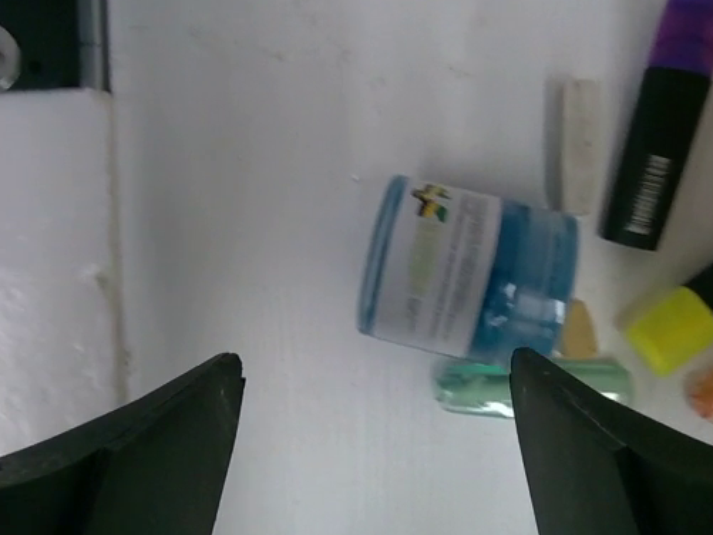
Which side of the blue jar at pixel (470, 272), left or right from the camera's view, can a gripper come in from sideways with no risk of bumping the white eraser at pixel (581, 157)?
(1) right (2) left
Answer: (2) left
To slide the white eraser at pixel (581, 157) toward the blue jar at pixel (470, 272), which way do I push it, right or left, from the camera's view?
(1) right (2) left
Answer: (2) left
